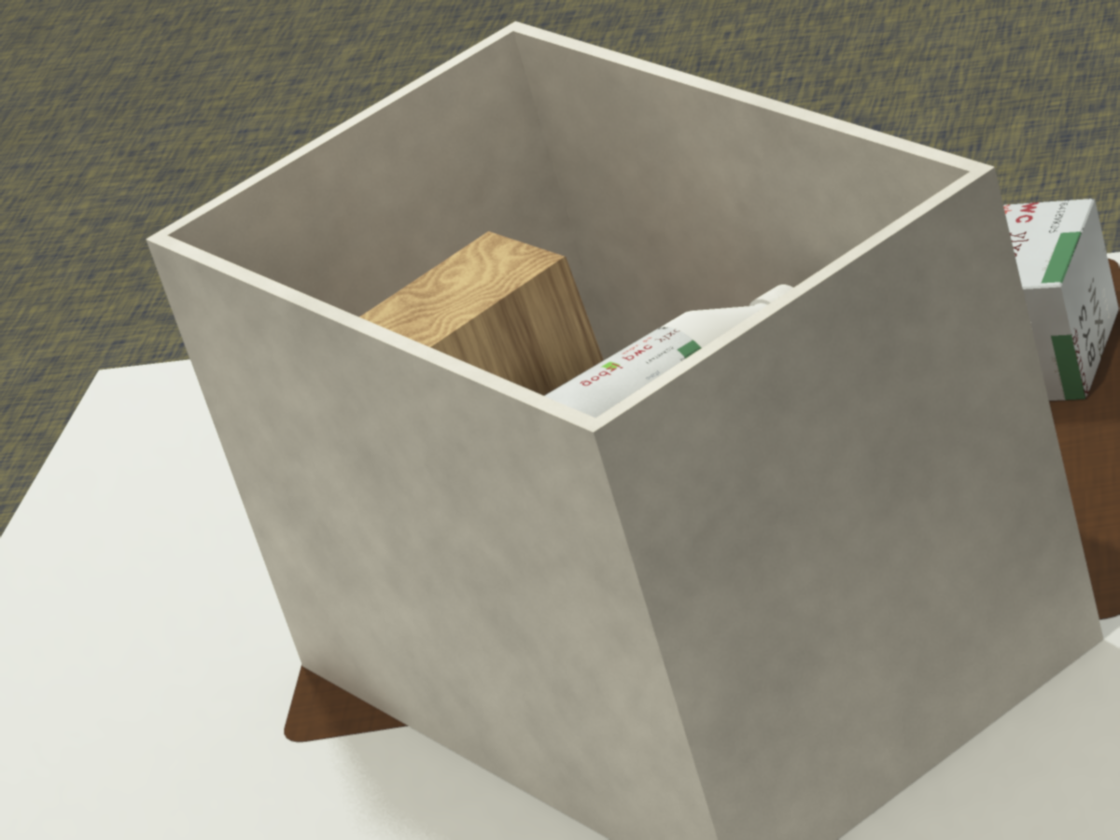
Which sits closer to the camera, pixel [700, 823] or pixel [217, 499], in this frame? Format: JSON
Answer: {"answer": "pixel [700, 823]"}
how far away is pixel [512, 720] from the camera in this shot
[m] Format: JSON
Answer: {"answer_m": 1.49}
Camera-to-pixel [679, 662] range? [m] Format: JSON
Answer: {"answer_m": 1.36}
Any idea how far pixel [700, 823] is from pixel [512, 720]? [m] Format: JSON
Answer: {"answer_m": 0.12}
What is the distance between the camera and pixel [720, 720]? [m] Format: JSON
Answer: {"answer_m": 1.38}
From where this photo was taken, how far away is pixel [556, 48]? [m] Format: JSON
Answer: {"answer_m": 1.59}
